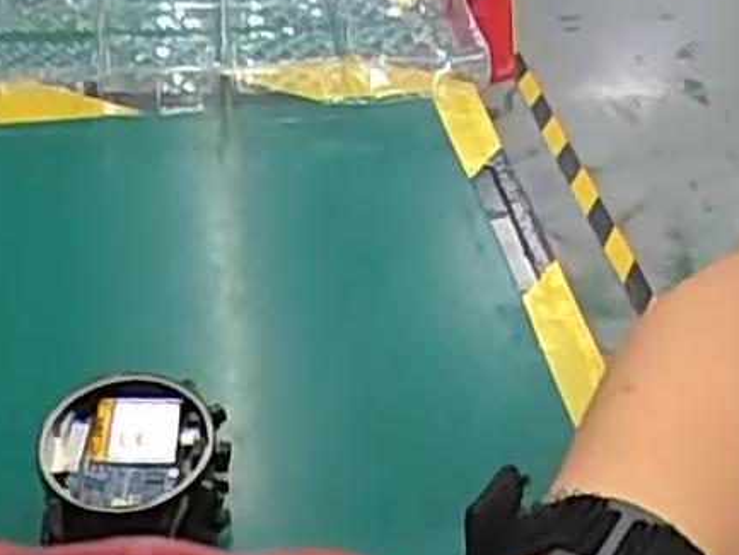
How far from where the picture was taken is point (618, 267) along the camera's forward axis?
1.645 meters

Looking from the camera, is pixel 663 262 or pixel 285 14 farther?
pixel 663 262

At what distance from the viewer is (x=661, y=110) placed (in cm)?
198.7

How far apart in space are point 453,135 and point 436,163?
0.015 meters

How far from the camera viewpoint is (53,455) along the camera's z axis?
0.972ft

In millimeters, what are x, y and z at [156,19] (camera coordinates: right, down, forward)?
(-110, -133, 573)

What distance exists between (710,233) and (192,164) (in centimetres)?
135.0

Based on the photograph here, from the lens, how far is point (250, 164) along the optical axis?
1.640ft

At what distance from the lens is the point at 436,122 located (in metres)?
0.501

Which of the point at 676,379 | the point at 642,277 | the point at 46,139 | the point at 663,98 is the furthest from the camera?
the point at 663,98

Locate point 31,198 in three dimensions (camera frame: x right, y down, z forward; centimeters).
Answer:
(-14.8, -3.5, 49.2)

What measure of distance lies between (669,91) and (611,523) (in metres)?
1.917

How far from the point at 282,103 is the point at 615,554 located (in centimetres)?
33.5

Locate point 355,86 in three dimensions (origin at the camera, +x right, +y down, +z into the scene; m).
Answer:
(-0.006, -0.088, 0.512)

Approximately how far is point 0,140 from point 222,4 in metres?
0.146

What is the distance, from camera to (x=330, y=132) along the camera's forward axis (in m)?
0.497

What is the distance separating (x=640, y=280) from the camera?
5.226 feet

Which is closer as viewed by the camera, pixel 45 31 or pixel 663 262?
pixel 45 31

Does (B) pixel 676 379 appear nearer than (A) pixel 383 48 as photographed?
Yes

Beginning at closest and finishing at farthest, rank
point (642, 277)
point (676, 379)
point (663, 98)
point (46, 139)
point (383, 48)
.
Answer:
1. point (676, 379)
2. point (46, 139)
3. point (383, 48)
4. point (642, 277)
5. point (663, 98)

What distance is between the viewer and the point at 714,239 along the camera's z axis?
5.596 ft

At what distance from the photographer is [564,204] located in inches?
69.23

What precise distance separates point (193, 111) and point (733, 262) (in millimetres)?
251
